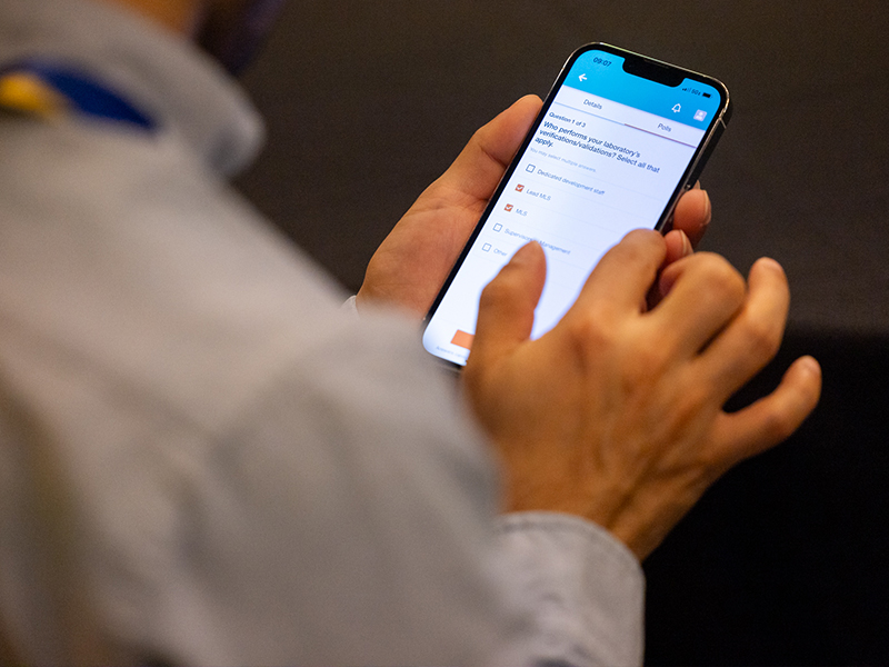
**How wide does the smartphone at (x=586, y=181) measure? Reply in plain English.**
Best guess: 0.060 metres.

**How long would the smartphone at (x=586, y=181) be if I held it up to a ruler? Reply in plain English.**
around 0.135 metres

